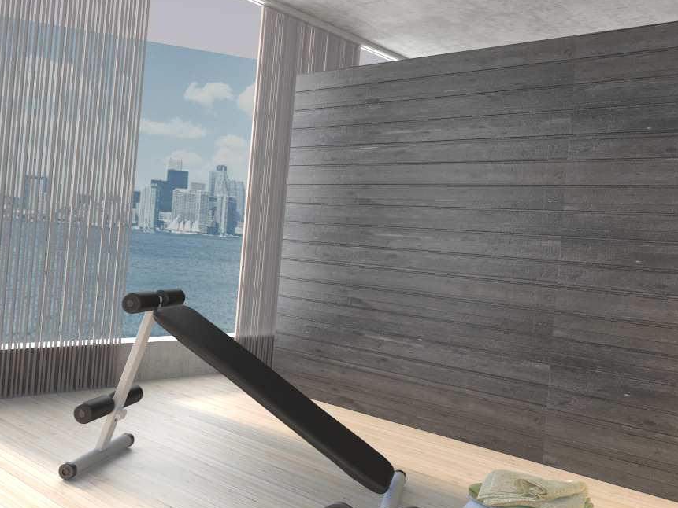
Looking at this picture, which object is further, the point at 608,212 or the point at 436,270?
the point at 436,270

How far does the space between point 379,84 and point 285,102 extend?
1.26m

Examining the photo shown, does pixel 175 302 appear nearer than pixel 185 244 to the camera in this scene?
Yes

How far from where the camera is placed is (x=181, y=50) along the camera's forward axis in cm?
3288

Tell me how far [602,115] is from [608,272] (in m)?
0.76

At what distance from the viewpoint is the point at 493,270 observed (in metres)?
3.69

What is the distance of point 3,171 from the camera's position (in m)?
3.82

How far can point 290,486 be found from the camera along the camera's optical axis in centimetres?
287

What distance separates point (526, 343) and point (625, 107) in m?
1.25

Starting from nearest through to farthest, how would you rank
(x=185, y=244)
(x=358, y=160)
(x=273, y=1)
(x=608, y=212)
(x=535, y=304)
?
(x=608, y=212) → (x=535, y=304) → (x=358, y=160) → (x=273, y=1) → (x=185, y=244)

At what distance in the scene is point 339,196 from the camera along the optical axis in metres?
4.44

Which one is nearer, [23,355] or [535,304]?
[535,304]

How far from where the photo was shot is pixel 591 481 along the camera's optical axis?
324 centimetres

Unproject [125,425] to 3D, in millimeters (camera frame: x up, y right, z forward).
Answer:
(-870, -1084, 3580)

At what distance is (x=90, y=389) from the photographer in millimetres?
4291

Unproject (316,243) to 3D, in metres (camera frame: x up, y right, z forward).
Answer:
(0.07, -0.15, 4.56)

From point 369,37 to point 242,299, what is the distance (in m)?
2.44

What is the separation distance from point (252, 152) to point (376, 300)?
1623 millimetres

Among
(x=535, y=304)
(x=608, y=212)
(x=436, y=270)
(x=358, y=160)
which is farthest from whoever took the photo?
(x=358, y=160)

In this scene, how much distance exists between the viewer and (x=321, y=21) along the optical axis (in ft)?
18.0

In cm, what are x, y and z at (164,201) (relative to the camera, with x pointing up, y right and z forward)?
(246, -819, 3288)

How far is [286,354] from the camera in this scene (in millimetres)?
4693

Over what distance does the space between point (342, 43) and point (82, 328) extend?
122 inches
